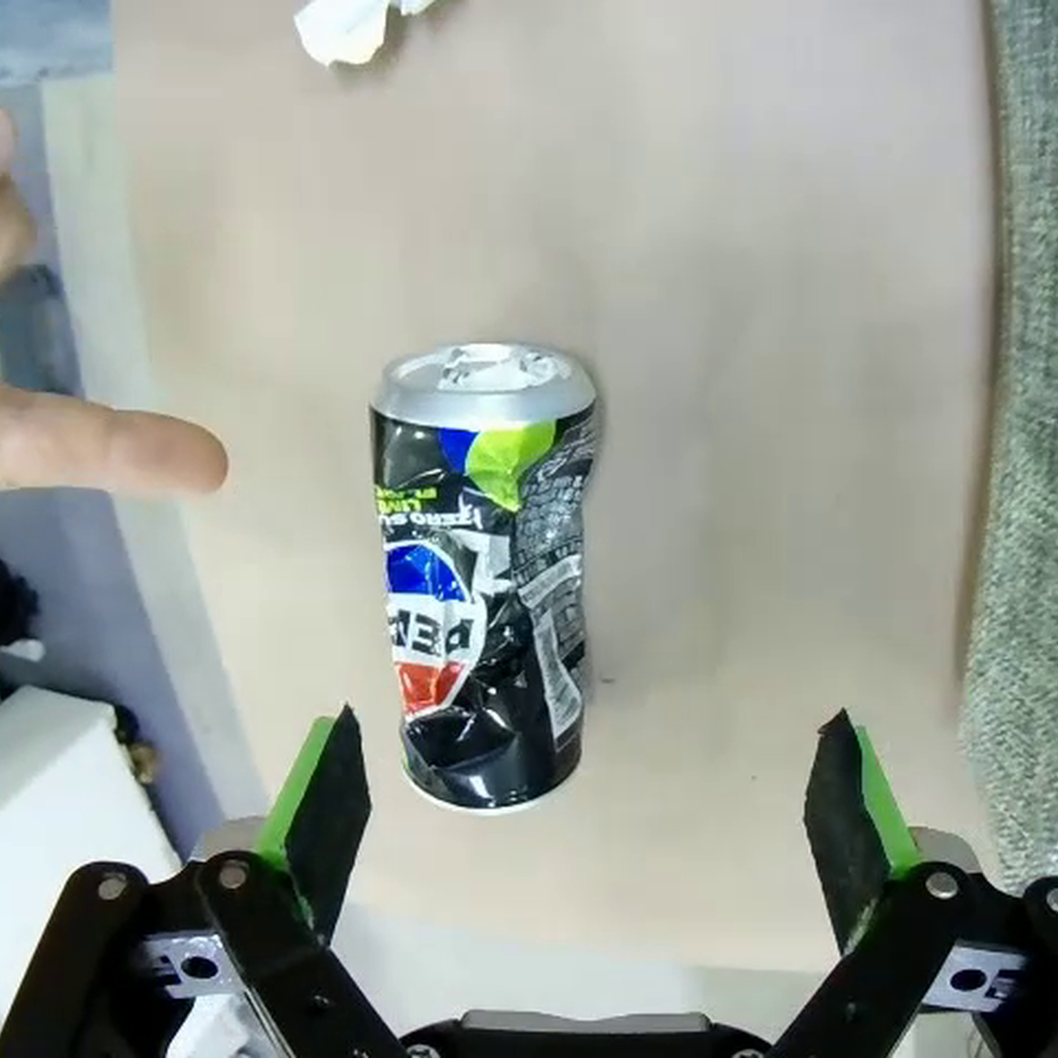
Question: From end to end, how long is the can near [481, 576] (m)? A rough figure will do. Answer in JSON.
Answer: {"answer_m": 0.12}

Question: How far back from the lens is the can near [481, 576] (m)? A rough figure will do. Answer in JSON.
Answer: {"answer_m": 0.18}

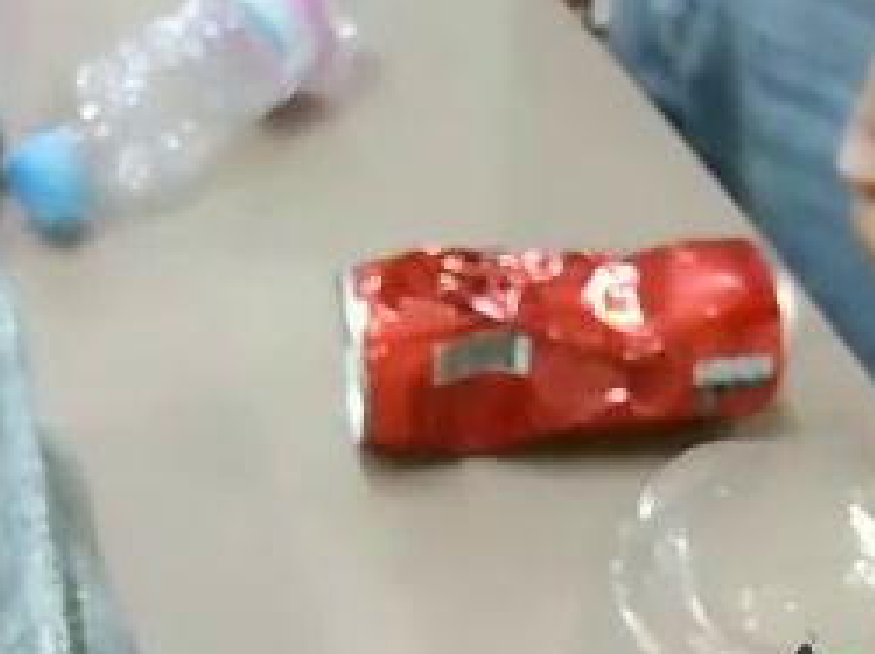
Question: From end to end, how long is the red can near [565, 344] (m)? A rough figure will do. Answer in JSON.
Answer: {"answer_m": 0.12}

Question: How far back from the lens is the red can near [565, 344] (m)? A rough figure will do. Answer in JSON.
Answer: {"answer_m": 0.34}

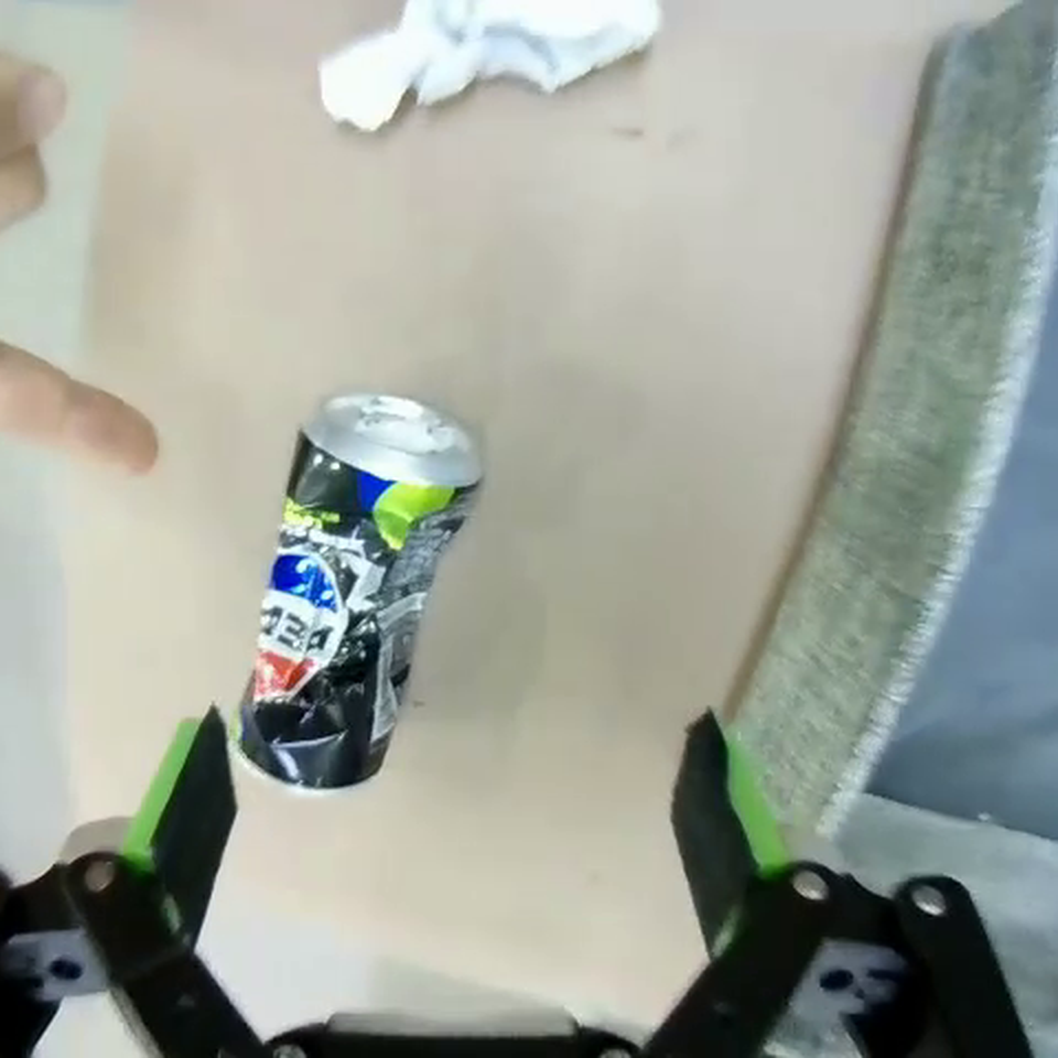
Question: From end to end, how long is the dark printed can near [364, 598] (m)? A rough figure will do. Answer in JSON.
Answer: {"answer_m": 0.12}

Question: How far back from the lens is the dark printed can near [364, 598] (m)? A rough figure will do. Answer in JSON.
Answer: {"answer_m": 0.22}

